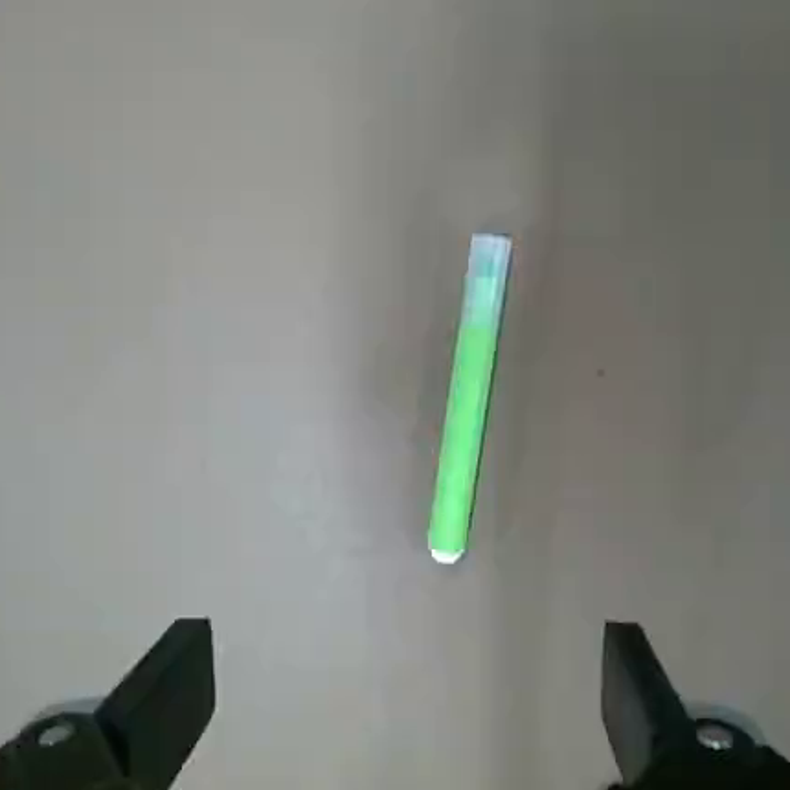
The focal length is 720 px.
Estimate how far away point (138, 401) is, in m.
0.291
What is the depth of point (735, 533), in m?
0.293
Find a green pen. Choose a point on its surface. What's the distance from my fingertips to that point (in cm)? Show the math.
Where the fingertips would meet: at (412, 636), depth ~ 15.6 cm
Green pen: at (467, 401), depth ~ 27.9 cm
Forward = object depth - fingertip depth = 27.9 - 15.6 = 12.3 cm
Right of the fingertips ~ 1.5 cm
Down from the fingertips ~ -5.2 cm
Total distance = sqrt(forward**2 + right**2 + down**2) = sqrt(12.3**2 + 1.5**2 + (-5.2)**2) = 13.4 cm
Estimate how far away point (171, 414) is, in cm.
29.1
